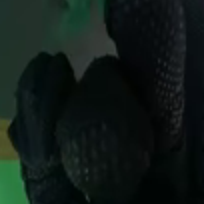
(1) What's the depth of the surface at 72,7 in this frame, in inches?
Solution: It's 8.3 inches away.
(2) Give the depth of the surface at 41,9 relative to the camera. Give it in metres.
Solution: Its depth is about 0.208 metres.
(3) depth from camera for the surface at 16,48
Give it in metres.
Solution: It's roughly 0.241 metres from the lens.
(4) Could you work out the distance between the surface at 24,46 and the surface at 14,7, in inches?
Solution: Estimated: 1.5 inches.
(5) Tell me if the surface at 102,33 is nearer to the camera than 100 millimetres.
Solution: no
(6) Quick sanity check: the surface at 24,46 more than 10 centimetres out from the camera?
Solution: yes
